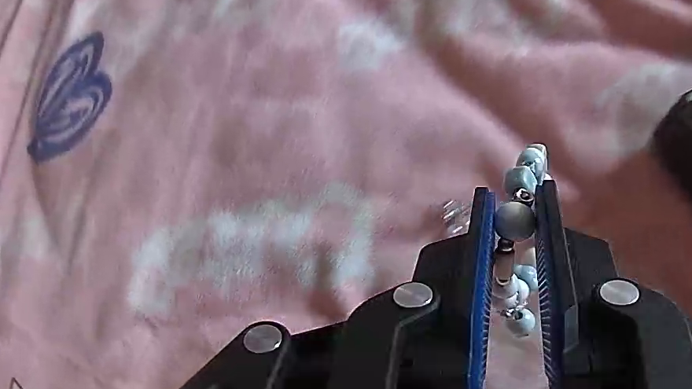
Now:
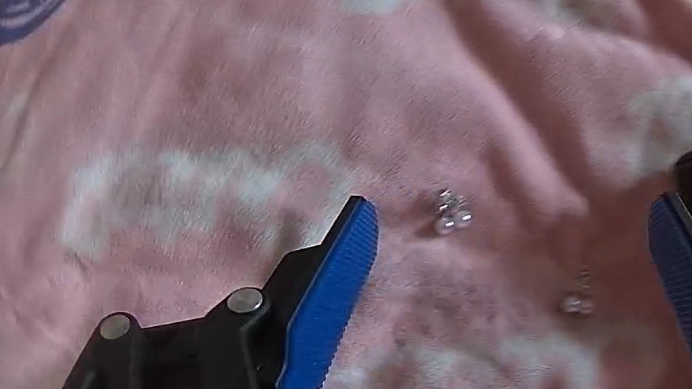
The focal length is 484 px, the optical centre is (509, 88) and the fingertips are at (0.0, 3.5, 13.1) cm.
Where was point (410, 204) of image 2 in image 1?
[422, 219]
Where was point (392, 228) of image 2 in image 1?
[409, 241]
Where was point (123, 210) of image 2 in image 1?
[182, 271]
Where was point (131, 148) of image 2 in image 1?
[182, 220]
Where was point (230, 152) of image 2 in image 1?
[265, 206]
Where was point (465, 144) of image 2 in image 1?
[461, 160]
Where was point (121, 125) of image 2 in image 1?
[170, 203]
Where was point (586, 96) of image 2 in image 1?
[559, 99]
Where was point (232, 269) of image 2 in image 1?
[282, 301]
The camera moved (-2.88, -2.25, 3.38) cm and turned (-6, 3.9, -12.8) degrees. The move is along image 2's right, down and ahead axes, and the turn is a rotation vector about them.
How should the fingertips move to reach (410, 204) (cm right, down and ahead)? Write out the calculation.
Match in image 1: (422, 219)
Lens distortion: small
Without the rotation = (422, 219) rotated by (6, -3.9, 12.8) degrees = (369, 142)
Parallax in y = 142 - 204 = -62 px
Pixels from centre = 142 - 88 = 54 px
Depth = (focal length * move down - pixels from centre * move ahead) / parallax = (484 * (-2.25) - 54 * 3.38) / (-62) = (-1089 - 182.52) / (-62) = -1271.52 / (-62) = 20.5 cm
Right of the camera: about -4.3 cm
Down from the camera: about 5.1 cm
From the fingertips = (right, down, depth) - fingertips = (-4.3, 5.1, 20.5) - (0.0, 3.5, 13.1) = (-4.3, 1.6, 7.4) cm
Between the fingers? no
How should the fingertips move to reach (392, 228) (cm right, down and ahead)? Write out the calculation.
Match in image 1: (409, 241)
Lens distortion: small
Without the rotation = (409, 241) rotated by (6, -3.9, 12.8) degrees = (351, 160)
Parallax in y = 160 - 228 = -68 px
Pixels from centre = 160 - 88 = 72 px
Depth = (focal length * move down - pixels from centre * move ahead) / parallax = (484 * (-2.25) - 72 * 3.38) / (-68) = (-1089 - 243.36) / (-68) = -1332.36 / (-68) = 19.6 cm
Right of the camera: about -5.0 cm
Down from the camera: about 6.0 cm
From the fingertips = (right, down, depth) - fingertips = (-5.0, 6.0, 19.6) - (0.0, 3.5, 13.1) = (-5.0, 2.5, 6.5) cm
Between the fingers? no
